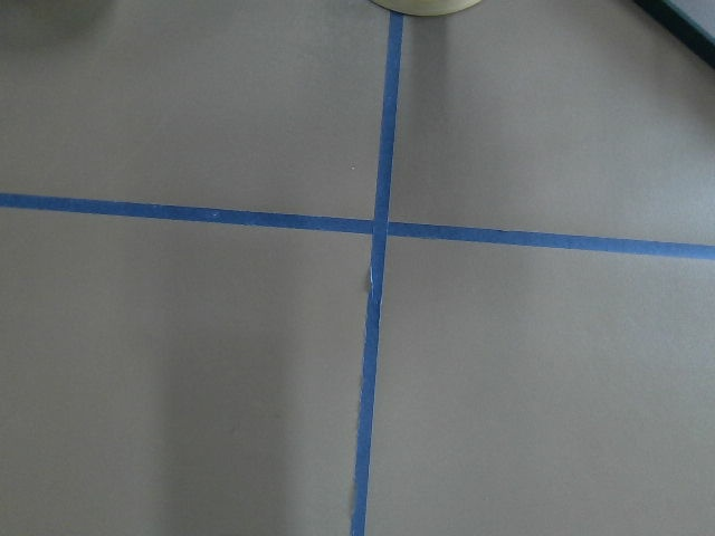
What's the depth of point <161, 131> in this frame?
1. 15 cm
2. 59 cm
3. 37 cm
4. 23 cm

3. 37 cm

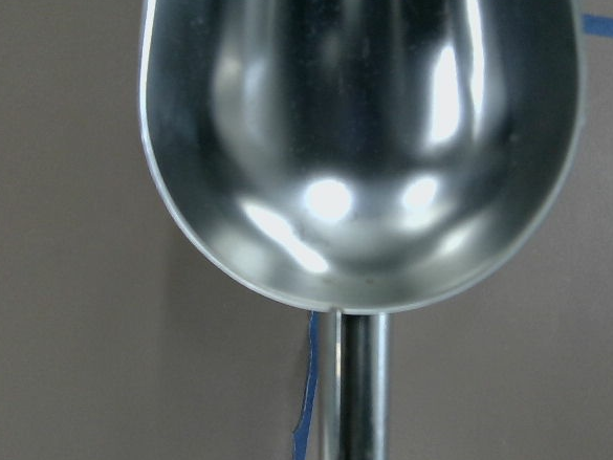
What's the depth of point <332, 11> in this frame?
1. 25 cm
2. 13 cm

2. 13 cm

